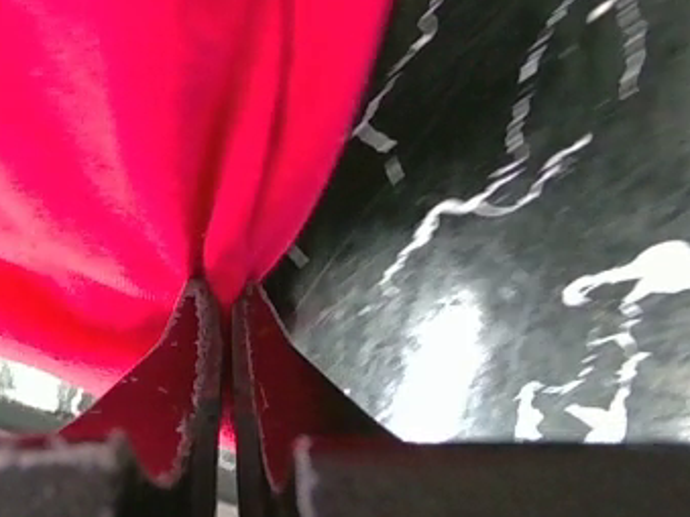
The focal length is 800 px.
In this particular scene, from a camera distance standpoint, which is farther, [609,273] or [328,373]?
[328,373]

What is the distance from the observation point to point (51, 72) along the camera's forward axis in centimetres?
12.1

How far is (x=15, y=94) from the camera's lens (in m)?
0.124

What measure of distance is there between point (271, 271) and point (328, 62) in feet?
0.149

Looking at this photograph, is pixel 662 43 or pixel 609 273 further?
pixel 609 273

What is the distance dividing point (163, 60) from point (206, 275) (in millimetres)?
39

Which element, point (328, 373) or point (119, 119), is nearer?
point (119, 119)

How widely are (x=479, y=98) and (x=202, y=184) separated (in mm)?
45

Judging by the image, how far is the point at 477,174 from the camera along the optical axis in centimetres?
12.8

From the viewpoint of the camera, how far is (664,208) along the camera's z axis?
0.410ft

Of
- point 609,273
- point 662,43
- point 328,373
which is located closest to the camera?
point 662,43

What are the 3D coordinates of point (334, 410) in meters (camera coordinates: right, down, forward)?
(-0.001, 0.016, 0.089)

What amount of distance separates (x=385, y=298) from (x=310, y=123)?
3.9 cm

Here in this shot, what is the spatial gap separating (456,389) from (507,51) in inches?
2.64

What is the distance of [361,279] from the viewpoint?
0.475 feet

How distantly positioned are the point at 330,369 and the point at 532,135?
63mm

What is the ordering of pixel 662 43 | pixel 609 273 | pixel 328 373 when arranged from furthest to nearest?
1. pixel 328 373
2. pixel 609 273
3. pixel 662 43

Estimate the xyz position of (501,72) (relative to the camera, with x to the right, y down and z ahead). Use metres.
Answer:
(0.022, -0.027, 0.117)

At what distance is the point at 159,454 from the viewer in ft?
0.241

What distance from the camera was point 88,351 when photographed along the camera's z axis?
0.152m

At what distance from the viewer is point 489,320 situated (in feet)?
0.473

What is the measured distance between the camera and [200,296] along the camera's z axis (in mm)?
133

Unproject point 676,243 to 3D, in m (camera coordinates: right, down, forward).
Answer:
(0.050, -0.003, 0.128)
